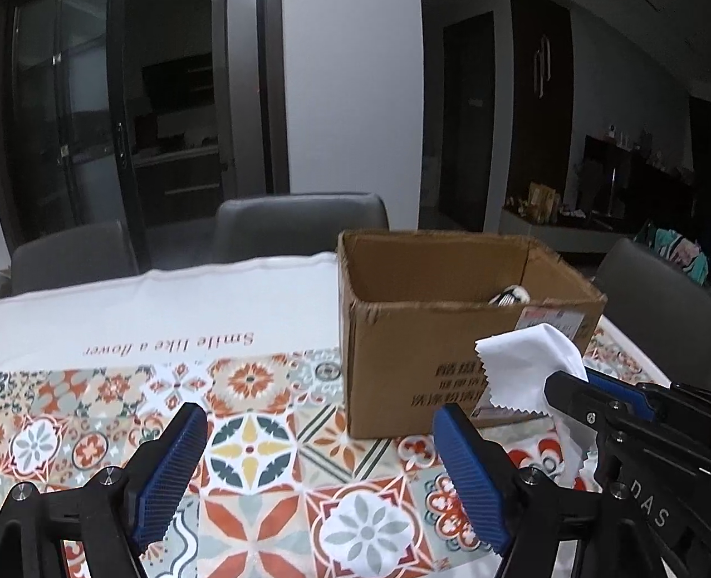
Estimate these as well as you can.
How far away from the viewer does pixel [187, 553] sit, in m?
0.18m.
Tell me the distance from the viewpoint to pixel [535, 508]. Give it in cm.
6cm.
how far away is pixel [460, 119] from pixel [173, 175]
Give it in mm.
2840mm.
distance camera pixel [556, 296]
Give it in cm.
32cm.
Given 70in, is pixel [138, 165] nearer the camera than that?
Nope.
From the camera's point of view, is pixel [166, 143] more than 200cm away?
Yep.
